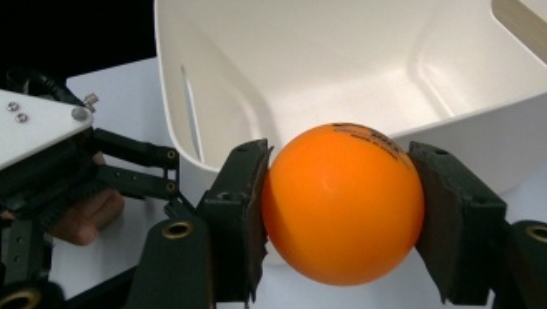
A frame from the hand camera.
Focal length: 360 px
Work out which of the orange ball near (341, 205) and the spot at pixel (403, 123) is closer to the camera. The orange ball near (341, 205) is closest.
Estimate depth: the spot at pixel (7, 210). Maybe 21.6 cm.
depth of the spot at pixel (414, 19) About 32.7 cm from the camera.
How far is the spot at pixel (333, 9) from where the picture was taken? It's about 30.3 cm away.
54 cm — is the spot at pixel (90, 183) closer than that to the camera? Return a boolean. true
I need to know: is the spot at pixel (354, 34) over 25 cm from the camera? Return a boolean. true
